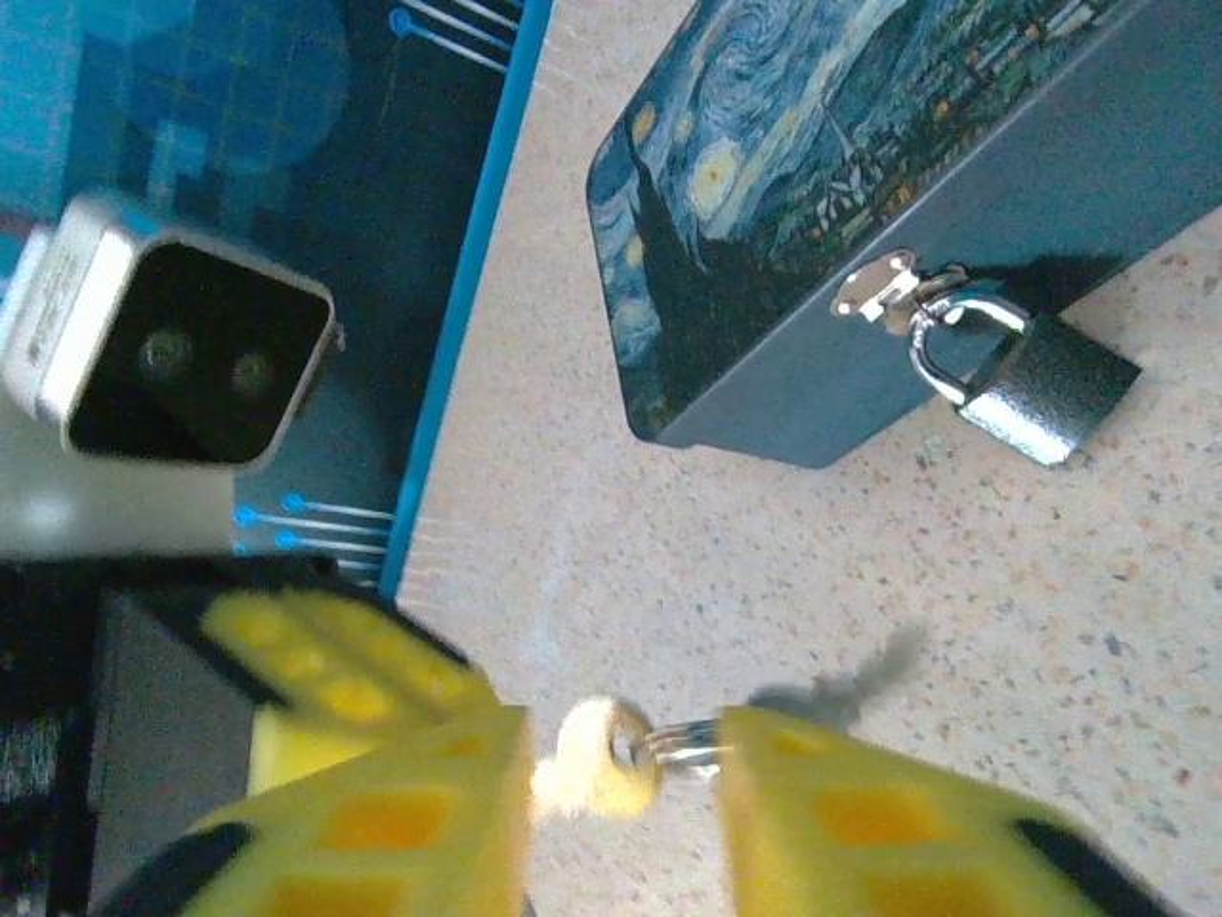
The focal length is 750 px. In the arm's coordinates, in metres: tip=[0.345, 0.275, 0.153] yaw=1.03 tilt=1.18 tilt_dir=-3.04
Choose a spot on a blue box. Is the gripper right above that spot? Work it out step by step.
Blue box: at (802, 172)
Where the gripper would land: (1148, 743)
Gap right in the image ~ -0.012 m
Gap up in the image ~ 0.131 m
Image right, in the arm's axes = (cos(yaw), sin(yaw)) = (cos(1.03), sin(1.03)) = (0.515, 0.857)
Image up, in the arm's axes = (-sin(yaw), cos(yaw)) = (-0.857, 0.515)
Move = gap right * image right + gap up * image up = -0.012 * (0.515, 0.857) + 0.131 * (-0.857, 0.515) = (-0.118, 0.057) m
Goal = tip + move = (0.345, 0.275) + (-0.118, 0.057) = (0.227, 0.332) m
Length of the move = sqrt((-0.118)**2 + 0.057**2) = 0.131 m
Lined up (within 0.02 m)? 0.131 >= 0.02, so no
